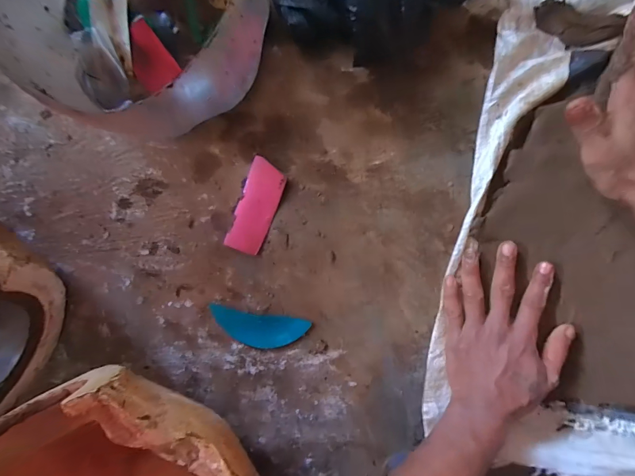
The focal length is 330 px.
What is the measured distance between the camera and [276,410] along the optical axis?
415 millimetres

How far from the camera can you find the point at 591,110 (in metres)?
0.299

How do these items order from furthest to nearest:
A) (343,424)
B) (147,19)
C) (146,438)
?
(343,424) → (147,19) → (146,438)

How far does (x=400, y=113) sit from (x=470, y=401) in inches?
12.69

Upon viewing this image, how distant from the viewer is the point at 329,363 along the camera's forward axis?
1.326ft

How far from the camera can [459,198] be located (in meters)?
0.376

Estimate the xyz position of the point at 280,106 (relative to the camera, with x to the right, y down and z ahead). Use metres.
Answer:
(-0.041, -0.148, 0.374)

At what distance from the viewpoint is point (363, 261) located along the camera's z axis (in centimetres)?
39.3

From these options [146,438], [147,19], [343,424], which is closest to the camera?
[146,438]

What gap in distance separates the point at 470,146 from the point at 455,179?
0.040 meters

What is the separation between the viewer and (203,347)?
416 millimetres

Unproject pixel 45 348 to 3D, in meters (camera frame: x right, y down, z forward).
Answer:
(-0.307, 0.124, 0.373)

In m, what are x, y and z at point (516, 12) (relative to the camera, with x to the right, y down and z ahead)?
(0.204, -0.232, 0.341)

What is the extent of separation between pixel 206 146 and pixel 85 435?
1.134ft

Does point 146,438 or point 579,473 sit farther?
point 579,473

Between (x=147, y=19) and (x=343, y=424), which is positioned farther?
(x=343, y=424)

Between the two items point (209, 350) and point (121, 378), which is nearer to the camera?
point (121, 378)

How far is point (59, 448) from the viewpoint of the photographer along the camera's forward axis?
0.341 m

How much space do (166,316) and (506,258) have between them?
0.403 m

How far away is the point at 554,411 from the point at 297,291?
0.333 metres

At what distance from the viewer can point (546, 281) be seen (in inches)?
14.19

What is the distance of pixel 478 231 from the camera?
0.367m

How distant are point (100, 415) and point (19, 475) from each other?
0.145 meters
